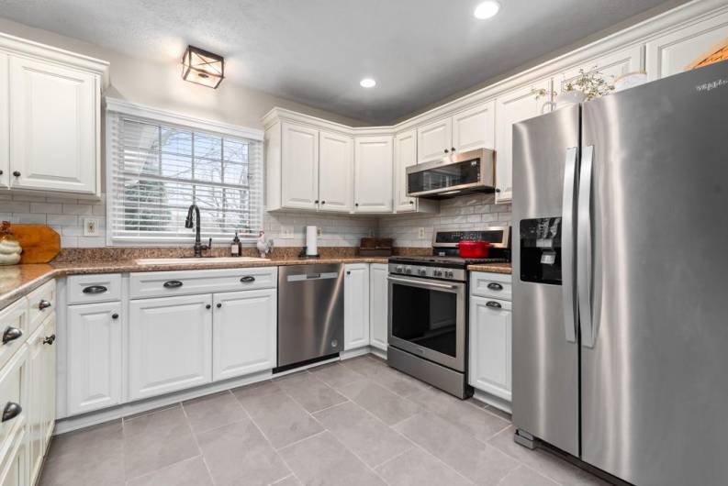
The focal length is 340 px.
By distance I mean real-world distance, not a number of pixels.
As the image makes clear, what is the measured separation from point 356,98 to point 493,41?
1409 mm

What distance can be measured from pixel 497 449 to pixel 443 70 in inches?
109

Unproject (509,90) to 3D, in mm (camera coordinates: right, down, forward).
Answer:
(1069, -1120, 2502)

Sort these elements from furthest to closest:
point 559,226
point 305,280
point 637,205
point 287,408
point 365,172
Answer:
point 365,172
point 305,280
point 287,408
point 559,226
point 637,205

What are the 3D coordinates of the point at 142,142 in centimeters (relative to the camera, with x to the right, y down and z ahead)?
(-176, -80, 271)

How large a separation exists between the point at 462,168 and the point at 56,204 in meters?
2.95

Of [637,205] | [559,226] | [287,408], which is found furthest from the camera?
[287,408]

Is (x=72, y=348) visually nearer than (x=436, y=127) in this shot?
Yes

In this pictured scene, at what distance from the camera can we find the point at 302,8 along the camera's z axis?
7.03 feet

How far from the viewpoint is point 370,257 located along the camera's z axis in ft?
11.7

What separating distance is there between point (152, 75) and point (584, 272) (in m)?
3.30

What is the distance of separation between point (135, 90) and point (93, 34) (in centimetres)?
40

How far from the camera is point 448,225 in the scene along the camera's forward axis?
3275 mm

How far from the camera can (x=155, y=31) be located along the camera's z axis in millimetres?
2369

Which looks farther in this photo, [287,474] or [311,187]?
[311,187]

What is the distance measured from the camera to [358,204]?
3.51 m

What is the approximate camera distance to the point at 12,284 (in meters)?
1.18

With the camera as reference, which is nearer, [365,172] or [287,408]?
[287,408]

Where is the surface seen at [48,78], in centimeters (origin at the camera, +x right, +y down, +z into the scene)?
(-194, -101, 210)

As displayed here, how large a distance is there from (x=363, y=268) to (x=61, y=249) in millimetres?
2222

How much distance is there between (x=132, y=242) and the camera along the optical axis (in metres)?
2.64

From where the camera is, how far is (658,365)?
4.31ft

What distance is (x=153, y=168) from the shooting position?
2770 mm
